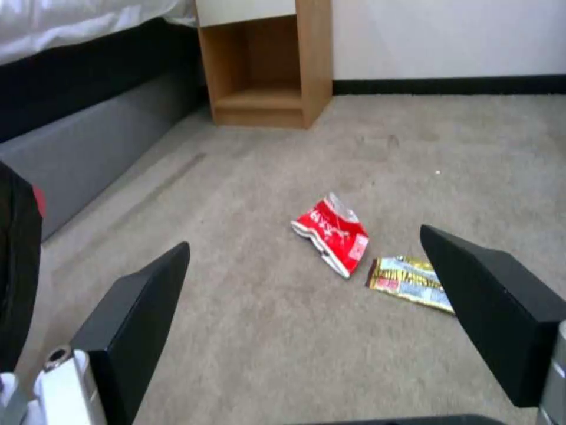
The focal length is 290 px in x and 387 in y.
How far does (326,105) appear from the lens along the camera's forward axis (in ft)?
3.760

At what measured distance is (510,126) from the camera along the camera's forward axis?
825 millimetres

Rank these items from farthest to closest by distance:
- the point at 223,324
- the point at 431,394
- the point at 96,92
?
the point at 96,92
the point at 223,324
the point at 431,394

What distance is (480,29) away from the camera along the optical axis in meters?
0.958

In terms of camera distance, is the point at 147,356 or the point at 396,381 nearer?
the point at 147,356

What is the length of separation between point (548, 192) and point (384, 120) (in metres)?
0.476

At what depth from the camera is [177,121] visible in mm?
1244

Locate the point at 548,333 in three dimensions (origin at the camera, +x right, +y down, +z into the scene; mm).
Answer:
(65, 23, 71)

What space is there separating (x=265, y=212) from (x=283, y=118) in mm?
439

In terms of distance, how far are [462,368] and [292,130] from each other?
765 millimetres

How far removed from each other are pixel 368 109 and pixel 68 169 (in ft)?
3.097

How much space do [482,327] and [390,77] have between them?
1.172 m

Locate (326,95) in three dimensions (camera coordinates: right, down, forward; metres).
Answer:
(0.174, -0.335, 1.148)

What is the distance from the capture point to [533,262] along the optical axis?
46.6 cm

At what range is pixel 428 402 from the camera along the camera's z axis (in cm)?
33.9

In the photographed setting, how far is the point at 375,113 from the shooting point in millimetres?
1029

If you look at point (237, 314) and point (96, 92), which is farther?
point (96, 92)

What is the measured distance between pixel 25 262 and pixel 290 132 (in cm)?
83.4

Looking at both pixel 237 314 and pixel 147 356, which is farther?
pixel 237 314

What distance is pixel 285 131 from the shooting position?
102.1cm

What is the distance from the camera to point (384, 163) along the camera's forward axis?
2.500 ft

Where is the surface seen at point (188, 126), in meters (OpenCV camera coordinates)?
(-0.385, -0.253, 1.191)

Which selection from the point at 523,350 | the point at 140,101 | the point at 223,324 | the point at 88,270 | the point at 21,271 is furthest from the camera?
the point at 140,101
